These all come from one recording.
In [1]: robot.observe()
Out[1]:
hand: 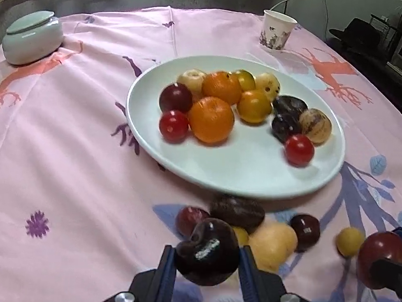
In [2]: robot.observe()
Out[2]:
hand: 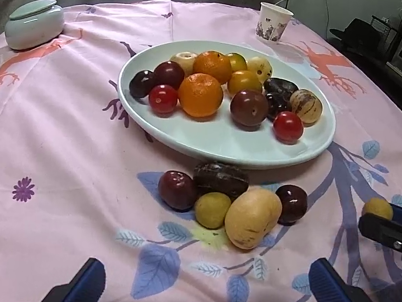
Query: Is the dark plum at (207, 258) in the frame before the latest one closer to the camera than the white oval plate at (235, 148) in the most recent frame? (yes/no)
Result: Yes.
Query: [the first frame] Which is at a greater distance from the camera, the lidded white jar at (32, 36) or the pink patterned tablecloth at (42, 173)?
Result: lidded white jar
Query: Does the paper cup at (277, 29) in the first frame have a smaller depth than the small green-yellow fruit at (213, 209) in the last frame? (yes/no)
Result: No.
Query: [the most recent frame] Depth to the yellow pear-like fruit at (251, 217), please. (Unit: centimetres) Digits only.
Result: 16.4
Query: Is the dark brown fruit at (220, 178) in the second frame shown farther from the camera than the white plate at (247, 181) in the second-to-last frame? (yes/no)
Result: No.
